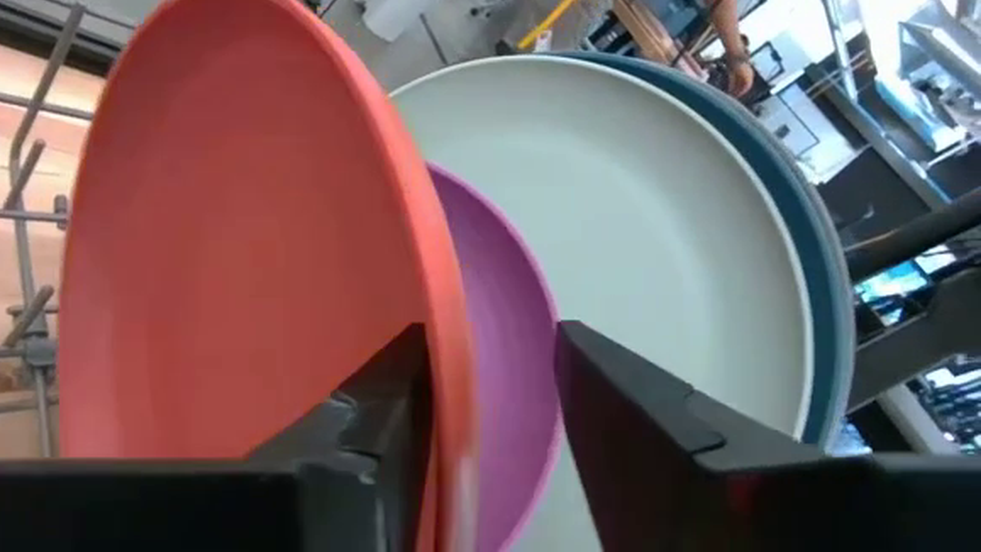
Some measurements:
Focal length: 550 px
Operator: The orange plate near (236, 231) sits on which side of the fingers, left or right?
Robot: The answer is left.
